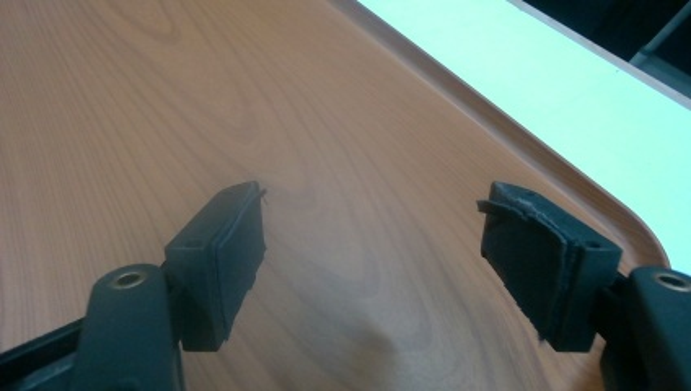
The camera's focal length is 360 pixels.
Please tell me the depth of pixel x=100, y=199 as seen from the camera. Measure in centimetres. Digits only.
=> 13.6
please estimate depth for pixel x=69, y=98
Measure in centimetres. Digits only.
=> 16.2
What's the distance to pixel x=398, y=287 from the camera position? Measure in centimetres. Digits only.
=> 14.2
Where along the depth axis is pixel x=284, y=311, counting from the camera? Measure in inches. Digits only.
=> 4.9
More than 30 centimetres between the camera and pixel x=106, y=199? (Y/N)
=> N
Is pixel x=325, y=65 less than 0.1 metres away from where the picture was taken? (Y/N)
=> N
